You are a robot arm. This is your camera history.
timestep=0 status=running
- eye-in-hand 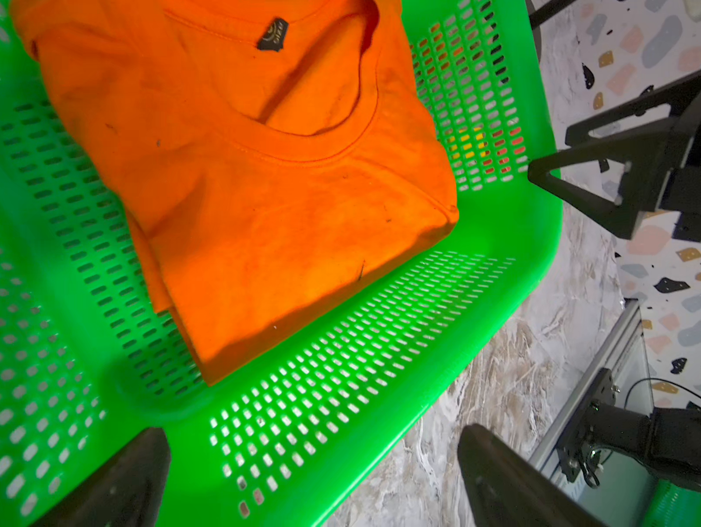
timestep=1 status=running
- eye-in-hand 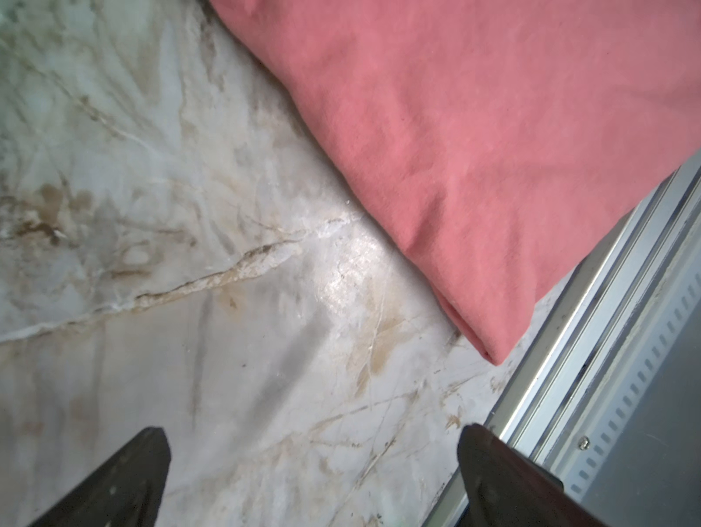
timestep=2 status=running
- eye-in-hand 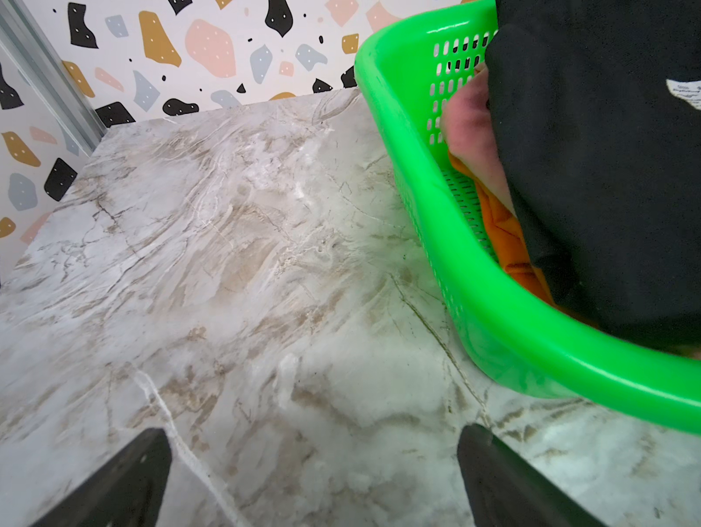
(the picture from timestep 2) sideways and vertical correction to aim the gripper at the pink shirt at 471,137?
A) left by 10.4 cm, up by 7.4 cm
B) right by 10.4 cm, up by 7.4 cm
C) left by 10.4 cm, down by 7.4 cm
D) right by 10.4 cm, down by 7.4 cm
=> B) right by 10.4 cm, up by 7.4 cm
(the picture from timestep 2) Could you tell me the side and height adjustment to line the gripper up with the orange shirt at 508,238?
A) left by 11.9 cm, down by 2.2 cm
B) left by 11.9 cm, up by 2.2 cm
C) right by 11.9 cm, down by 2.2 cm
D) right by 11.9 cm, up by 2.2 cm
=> D) right by 11.9 cm, up by 2.2 cm
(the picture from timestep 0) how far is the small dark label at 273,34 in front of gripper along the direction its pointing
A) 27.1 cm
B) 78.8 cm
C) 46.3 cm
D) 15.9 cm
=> D) 15.9 cm
